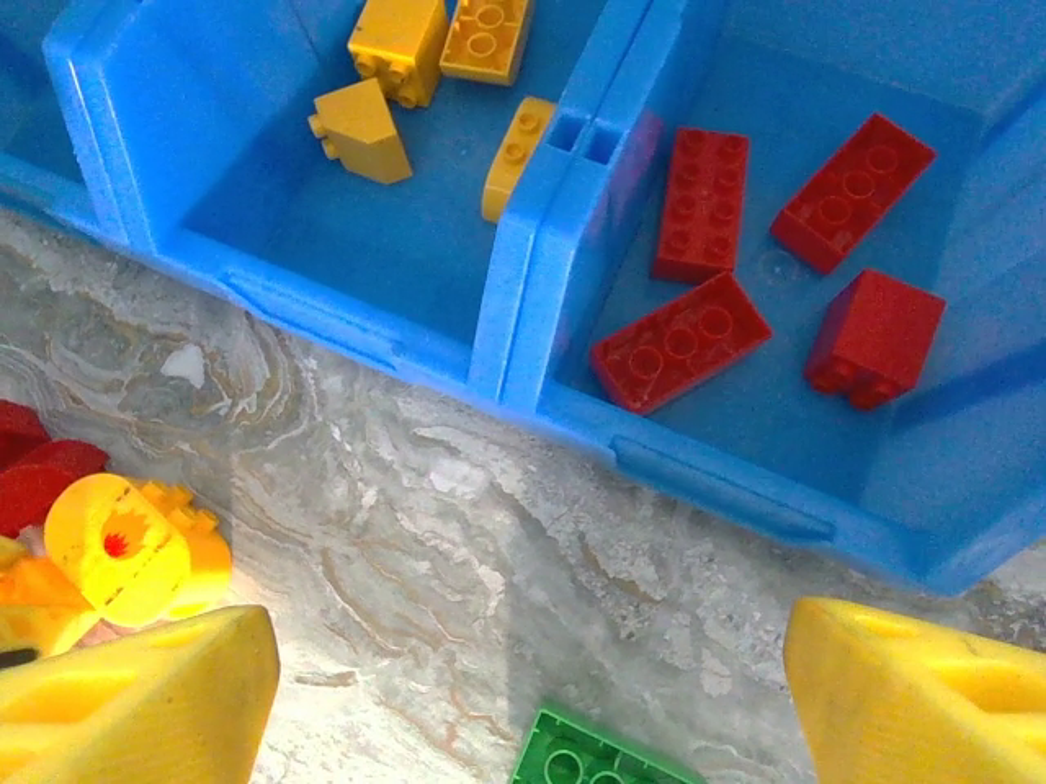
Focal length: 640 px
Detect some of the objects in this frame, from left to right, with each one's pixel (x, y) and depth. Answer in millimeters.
red toy brick: [22, 430], 263 mm
red toy brick: [26, 492], 243 mm
red toy brick: [82, 459], 263 mm
yellow toy brick: [141, 556], 231 mm
blue plastic bin: [174, 136], 220 mm
yellow toy brick: [355, 126], 269 mm
yellow toy brick: [397, 44], 279 mm
yellow toy brick: [486, 40], 288 mm
yellow toy brick: [520, 141], 276 mm
red toy brick: [701, 214], 264 mm
red toy brick: [705, 330], 250 mm
red toy brick: [840, 204], 261 mm
red toy brick: [871, 347], 236 mm

